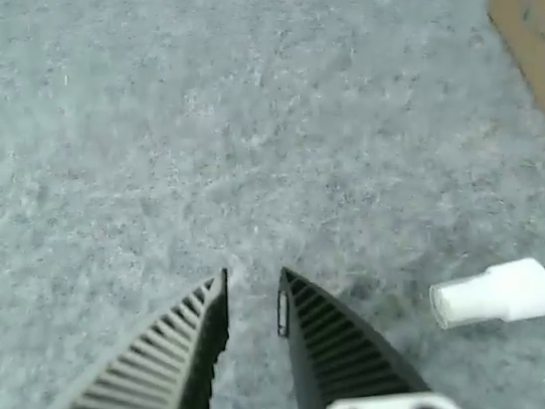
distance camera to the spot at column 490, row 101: 26.1 cm.
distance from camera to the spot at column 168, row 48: 30.7 cm.
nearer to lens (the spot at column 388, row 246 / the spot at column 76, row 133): The spot at column 388, row 246.
